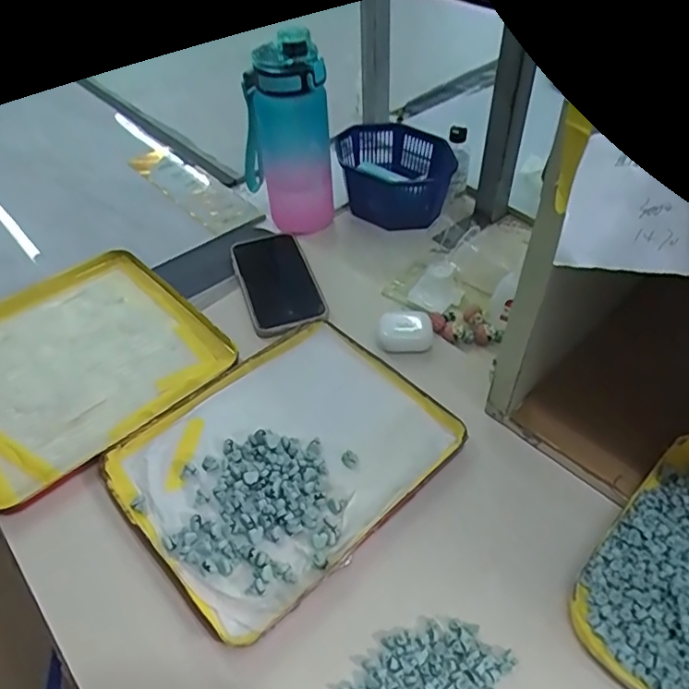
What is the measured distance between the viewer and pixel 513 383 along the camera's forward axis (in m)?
0.454

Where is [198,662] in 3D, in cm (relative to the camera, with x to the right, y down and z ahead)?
(-9.6, 20.9, 37.3)

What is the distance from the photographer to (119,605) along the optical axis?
407 millimetres

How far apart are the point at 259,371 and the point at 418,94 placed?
657mm

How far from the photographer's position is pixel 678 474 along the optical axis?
43.8cm

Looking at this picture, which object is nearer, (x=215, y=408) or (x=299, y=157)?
(x=215, y=408)

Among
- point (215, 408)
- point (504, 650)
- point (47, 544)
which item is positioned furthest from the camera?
point (215, 408)

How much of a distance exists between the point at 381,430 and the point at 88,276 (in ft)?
1.335

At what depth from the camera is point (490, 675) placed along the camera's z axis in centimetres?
35.8

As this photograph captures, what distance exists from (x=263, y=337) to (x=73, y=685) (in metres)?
0.318

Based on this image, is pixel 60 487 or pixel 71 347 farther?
pixel 71 347

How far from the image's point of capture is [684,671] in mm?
348

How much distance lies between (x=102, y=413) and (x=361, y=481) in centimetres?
24.7

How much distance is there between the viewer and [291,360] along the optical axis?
1.773 ft

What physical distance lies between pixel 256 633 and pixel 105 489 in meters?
0.178

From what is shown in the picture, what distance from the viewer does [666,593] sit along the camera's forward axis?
0.372 meters

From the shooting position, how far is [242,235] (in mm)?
714

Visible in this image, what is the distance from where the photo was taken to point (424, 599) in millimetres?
392

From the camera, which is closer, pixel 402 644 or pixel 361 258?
pixel 402 644

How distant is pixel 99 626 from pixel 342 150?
59.9cm

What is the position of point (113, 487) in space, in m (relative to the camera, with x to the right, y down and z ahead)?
(-0.181, 0.112, 0.446)

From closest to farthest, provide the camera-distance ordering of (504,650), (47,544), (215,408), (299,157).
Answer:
(504,650) → (47,544) → (215,408) → (299,157)

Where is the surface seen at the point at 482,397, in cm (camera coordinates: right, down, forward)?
(12.4, 4.8, 50.9)
